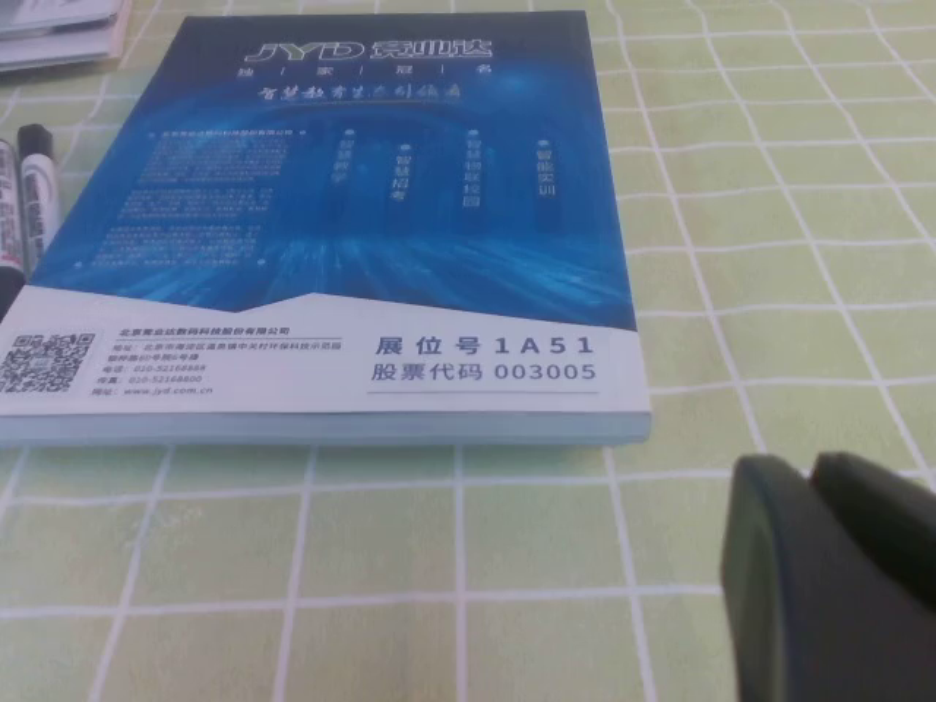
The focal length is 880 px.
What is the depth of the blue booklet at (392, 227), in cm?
32.4
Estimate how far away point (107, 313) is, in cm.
29.5
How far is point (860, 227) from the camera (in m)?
0.357
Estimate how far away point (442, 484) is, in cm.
27.2
